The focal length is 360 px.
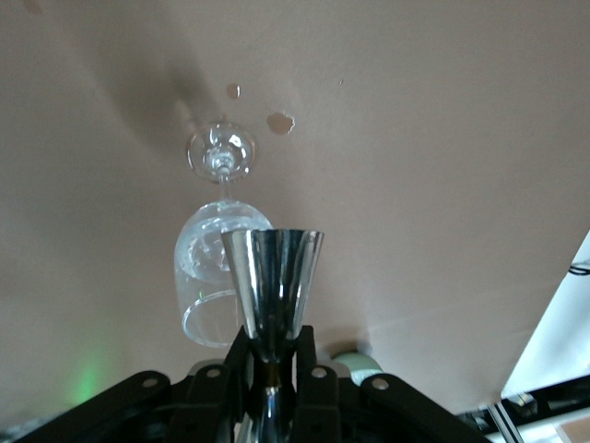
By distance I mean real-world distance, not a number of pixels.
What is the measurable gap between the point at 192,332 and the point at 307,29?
254 millimetres

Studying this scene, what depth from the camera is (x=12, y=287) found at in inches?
17.04

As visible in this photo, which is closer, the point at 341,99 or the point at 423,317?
the point at 341,99

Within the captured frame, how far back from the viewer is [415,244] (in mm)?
526

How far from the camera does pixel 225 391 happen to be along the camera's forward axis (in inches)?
4.17

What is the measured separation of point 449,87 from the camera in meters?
0.360

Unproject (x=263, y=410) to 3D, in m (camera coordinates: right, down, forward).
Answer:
(-0.013, 0.067, 0.128)

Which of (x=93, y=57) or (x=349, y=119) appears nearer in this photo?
(x=93, y=57)

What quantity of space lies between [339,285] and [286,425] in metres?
0.442

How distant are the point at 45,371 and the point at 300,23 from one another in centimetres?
63.7

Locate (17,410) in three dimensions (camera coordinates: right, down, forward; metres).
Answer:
(-0.503, 0.331, 0.638)

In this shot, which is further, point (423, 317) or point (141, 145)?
point (423, 317)

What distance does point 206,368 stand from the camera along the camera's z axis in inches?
4.77

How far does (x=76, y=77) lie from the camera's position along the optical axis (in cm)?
28.9

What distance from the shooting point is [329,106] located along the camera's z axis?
13.78 inches

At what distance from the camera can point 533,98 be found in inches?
15.27

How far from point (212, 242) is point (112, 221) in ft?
0.704

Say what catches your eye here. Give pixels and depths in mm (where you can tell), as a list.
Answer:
- glass (213, 281)
- jigger (271, 286): 127 mm
